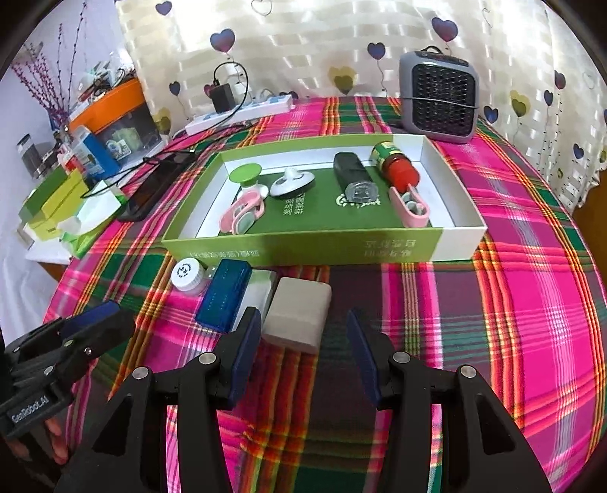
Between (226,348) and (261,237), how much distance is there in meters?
0.078

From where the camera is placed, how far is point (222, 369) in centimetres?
7.2

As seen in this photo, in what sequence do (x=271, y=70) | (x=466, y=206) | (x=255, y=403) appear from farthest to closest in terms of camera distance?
(x=271, y=70) → (x=466, y=206) → (x=255, y=403)

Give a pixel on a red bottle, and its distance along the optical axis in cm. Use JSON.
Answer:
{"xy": [397, 167], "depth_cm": 18.4}

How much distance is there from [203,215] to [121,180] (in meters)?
0.368

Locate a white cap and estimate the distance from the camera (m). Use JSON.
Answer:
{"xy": [187, 274], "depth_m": 0.159}

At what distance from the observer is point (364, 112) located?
1.185 feet

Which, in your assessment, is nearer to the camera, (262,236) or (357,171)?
(262,236)

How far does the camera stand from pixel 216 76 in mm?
430

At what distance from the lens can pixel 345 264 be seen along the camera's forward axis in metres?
0.161

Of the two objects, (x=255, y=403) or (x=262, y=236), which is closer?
(x=255, y=403)

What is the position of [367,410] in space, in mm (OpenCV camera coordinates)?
(35, 84, 101)

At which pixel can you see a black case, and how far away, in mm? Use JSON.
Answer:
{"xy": [353, 172], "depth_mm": 194}

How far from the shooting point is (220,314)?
139 mm

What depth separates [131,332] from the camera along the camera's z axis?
0.111m

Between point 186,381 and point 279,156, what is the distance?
24.1 centimetres

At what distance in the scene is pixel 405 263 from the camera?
0.506 ft

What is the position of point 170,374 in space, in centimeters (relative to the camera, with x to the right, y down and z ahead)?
(-4.8, 4.4, 6.7)

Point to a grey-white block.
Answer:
(298, 313)

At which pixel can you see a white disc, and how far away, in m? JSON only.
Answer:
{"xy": [292, 184], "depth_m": 0.198}

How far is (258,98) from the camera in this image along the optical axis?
42.1 cm

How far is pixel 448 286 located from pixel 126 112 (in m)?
0.666

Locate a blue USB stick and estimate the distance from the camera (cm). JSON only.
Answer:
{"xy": [225, 297], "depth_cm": 14.6}
